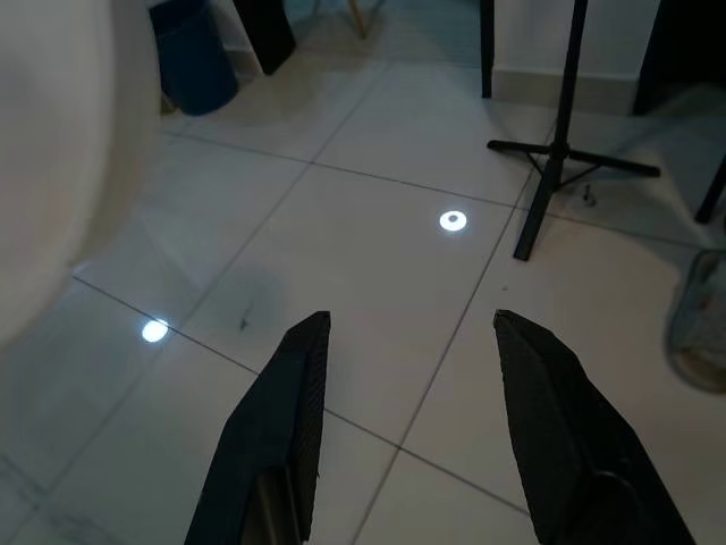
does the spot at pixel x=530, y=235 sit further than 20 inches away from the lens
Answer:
yep
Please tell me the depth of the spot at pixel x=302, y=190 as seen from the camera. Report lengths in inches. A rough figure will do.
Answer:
around 47 inches
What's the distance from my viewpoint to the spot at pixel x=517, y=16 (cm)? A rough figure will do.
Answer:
around 100 centimetres
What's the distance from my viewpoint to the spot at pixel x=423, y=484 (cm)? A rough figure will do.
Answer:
around 75 centimetres
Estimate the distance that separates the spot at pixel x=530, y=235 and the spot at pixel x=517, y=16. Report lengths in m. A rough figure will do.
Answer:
around 0.49 metres
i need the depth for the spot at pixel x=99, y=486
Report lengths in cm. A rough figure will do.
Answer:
around 87 centimetres
